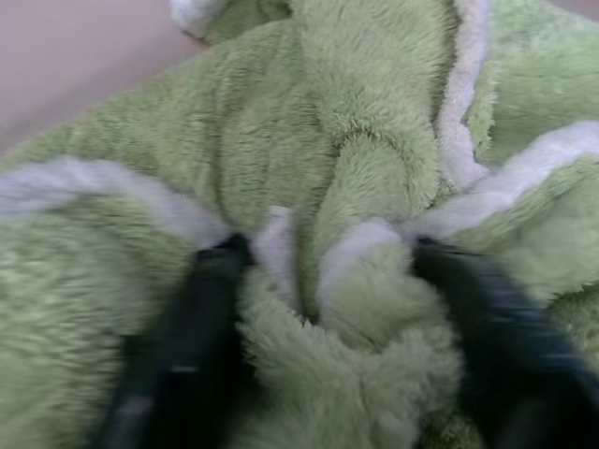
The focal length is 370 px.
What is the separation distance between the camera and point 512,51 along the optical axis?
10.9cm

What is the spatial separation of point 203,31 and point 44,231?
0.088 metres

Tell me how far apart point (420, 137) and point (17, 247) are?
9.1cm

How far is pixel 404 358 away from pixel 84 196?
75 mm

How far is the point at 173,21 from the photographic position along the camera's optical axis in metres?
0.127

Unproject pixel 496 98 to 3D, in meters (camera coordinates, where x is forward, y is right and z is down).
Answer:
(0.107, 0.059, -0.037)

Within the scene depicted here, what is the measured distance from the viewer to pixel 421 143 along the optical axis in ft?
0.308

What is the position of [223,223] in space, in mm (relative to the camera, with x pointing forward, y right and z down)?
(94, -19, 0)

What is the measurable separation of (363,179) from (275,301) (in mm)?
38

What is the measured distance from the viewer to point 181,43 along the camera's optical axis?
0.406ft

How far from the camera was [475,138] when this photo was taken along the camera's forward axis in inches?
3.94

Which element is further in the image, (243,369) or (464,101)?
(464,101)

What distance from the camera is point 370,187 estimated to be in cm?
9.1

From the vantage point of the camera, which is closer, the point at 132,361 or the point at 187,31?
the point at 132,361

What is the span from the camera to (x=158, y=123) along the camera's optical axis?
3.92 inches

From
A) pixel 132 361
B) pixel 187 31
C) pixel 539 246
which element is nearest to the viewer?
pixel 132 361

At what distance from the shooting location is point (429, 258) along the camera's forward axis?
0.254 feet

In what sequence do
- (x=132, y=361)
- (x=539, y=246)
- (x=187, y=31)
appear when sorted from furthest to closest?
(x=187, y=31)
(x=539, y=246)
(x=132, y=361)

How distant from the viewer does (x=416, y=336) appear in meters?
0.066

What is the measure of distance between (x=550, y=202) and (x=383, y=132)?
4.3 cm

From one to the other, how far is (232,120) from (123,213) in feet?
0.134

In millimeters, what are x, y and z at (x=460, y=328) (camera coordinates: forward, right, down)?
(66, 29, 19)

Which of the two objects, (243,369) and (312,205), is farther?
(312,205)
